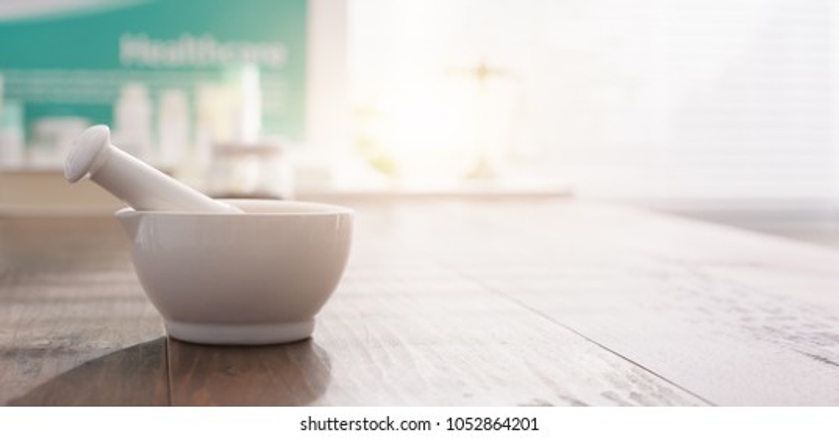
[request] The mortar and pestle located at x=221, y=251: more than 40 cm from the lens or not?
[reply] yes
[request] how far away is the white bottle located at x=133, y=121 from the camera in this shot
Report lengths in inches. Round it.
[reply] ~95 in
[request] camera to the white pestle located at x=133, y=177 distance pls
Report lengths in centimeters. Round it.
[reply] ~91 cm
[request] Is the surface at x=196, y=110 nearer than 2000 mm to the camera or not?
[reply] no
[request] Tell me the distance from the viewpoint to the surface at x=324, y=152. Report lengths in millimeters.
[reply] ~2622 mm
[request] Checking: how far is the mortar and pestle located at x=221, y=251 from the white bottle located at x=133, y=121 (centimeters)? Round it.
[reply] ~154 cm
